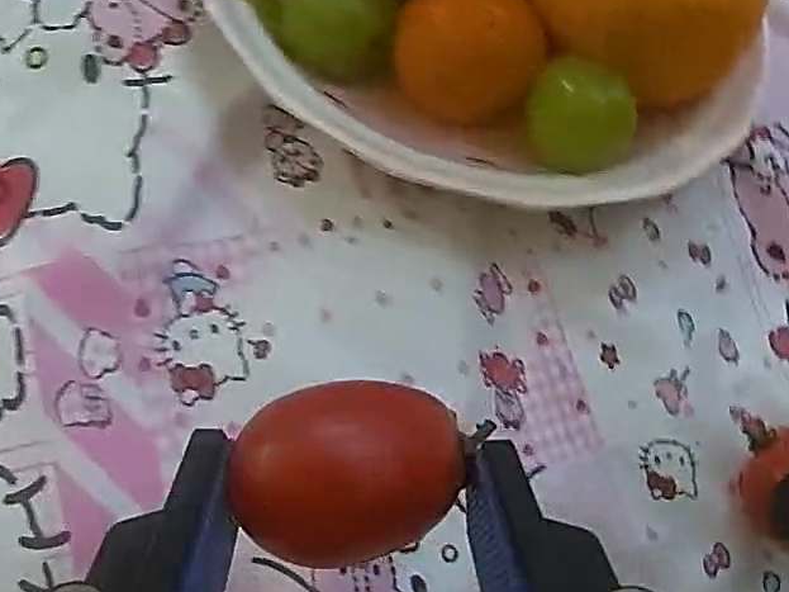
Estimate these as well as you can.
1. the small red tomato at (341, 474) how wide
I need it in cm. Roughly is fine. Say it as you would aloud.
three centimetres
2. Tell me how far into the scene the small red tomato at (341, 474) sits, measured from the camera. I need it in cm. Roughly is fine. Say it as you would aloud.
ten centimetres
3. How far is the small red tomato at (341, 474) located from the white plate at (713, 136), in cm? Roughly is fine. Say it as you would aloud.
eighteen centimetres
4. Give me the depth of the white plate at (713, 136). I need it in cm. Roughly is fine. Say it as you would aloud.
twenty-two centimetres
